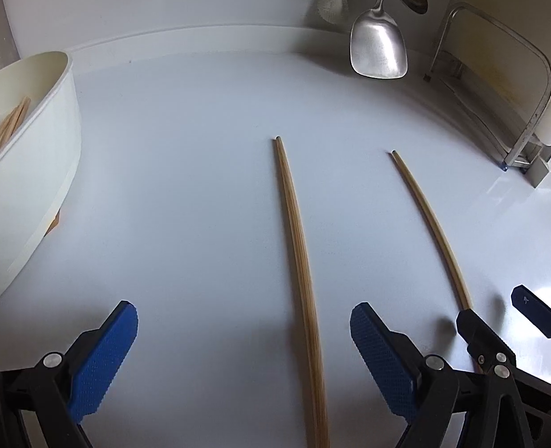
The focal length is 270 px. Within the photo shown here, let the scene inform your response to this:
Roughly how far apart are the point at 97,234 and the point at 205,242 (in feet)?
0.238

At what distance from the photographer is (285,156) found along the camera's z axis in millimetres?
201

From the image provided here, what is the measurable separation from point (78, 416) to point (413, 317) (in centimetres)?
17.0

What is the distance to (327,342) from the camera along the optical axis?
13.2 cm

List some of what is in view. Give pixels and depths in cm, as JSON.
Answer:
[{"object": "white brush", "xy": [333, 1], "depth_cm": 27.8}, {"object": "white oval container", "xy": [21, 197], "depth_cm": 9.9}, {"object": "steel spatula", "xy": [378, 42], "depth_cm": 27.2}]

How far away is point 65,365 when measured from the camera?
0.179 ft

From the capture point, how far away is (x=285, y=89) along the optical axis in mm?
269

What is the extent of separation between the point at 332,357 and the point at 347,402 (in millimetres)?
26

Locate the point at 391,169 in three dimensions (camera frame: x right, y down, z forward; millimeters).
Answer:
(100, -46, 217)

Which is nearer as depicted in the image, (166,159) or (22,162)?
(22,162)

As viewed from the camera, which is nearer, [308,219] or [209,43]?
[308,219]

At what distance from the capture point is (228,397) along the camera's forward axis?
11.0 centimetres

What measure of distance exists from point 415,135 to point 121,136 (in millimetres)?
292

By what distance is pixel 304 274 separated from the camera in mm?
148

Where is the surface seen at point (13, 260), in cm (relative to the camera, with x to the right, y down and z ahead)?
(-15.2, 2.1, 10.4)

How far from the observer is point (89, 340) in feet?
0.226

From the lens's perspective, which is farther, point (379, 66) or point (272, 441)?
point (379, 66)

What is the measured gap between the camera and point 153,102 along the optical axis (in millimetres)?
237
